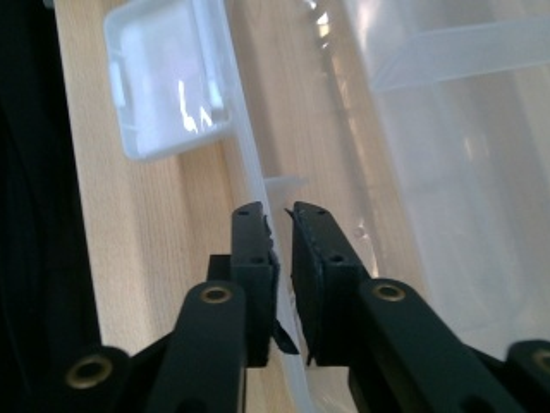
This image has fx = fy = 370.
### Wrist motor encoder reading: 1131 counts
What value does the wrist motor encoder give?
1131 counts

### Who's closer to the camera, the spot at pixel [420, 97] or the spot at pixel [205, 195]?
The spot at pixel [205, 195] is the nearer one.

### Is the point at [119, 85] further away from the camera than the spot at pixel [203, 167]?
No

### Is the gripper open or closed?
The gripper is slightly open, with a narrow gap between its jaws.

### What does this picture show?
A black gripper is held over a light wood surface with clear plastic containers on it, including a small whitish box with rounded corners.

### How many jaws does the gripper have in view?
The gripper has two jaws in view.

